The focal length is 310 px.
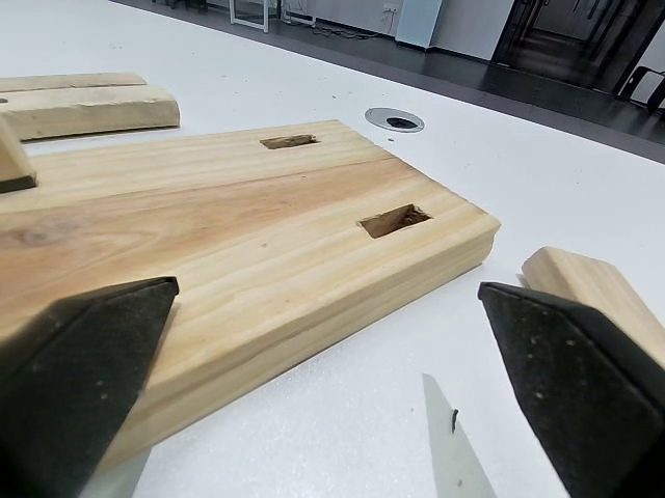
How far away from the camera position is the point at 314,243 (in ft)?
0.401

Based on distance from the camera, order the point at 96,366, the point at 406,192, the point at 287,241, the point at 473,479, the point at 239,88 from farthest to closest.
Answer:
1. the point at 239,88
2. the point at 406,192
3. the point at 287,241
4. the point at 473,479
5. the point at 96,366

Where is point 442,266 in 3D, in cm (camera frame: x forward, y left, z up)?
(13.7, -4.8, 0.0)

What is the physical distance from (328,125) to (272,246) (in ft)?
0.430

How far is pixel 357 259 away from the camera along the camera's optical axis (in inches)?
4.64

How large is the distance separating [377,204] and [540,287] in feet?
0.269

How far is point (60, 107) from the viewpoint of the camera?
0.186m

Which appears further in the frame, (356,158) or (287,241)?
(356,158)

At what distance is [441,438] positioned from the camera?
0.099 m

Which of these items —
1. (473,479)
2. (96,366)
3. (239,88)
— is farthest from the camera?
(239,88)

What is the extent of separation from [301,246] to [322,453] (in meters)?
0.069

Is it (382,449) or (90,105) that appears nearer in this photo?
(382,449)

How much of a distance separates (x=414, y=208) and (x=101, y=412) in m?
0.136

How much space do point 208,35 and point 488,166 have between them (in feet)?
1.431

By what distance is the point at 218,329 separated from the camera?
0.091 metres

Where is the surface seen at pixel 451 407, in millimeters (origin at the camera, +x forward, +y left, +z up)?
(107, -41, -48)

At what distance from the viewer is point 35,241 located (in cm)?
10.7

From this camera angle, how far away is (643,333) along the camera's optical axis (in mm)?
115

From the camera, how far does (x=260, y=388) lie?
10.3 centimetres

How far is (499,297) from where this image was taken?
0.086 meters

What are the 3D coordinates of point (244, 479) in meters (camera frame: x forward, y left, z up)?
(0.084, 0.023, -0.057)

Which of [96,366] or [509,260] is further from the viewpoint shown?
[509,260]

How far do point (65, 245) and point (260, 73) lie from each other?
322mm
